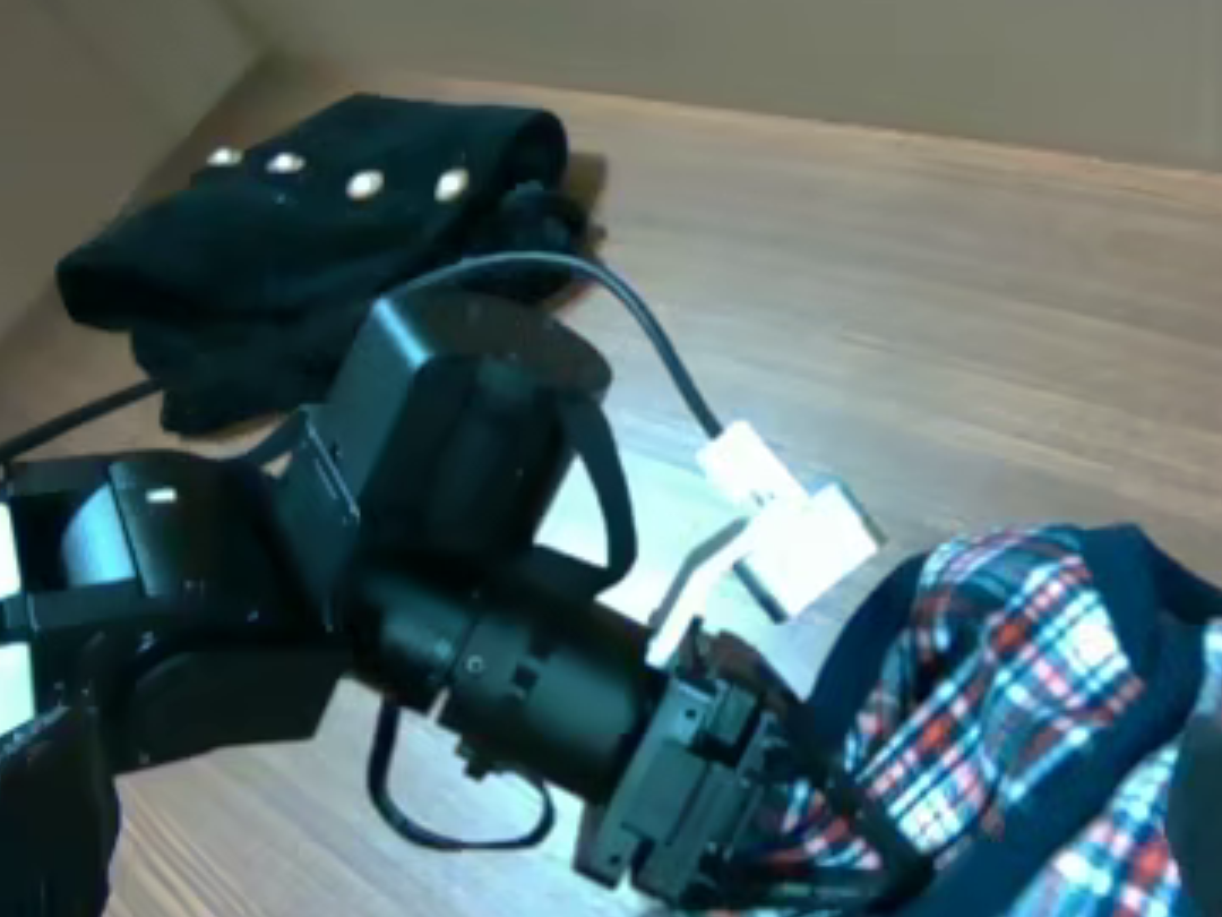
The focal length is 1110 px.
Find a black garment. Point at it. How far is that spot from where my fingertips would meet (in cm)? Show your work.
Where the fingertips would meet: at (665, 769), depth ≈ 9.5 cm
Black garment: at (239, 276), depth ≈ 66.0 cm
Ahead = object depth − fingertip depth = 66.0 − 9.5 = 56.5 cm
Right of the fingertips ≈ -25.7 cm
Down from the fingertips ≈ -8.7 cm
Straight-line distance = √(ahead² + right² + down²) = √(56.5² + (-25.7)² + (-8.7)²) = 62.7 cm
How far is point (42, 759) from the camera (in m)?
0.083
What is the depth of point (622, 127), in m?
0.724
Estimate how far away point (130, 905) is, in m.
0.519
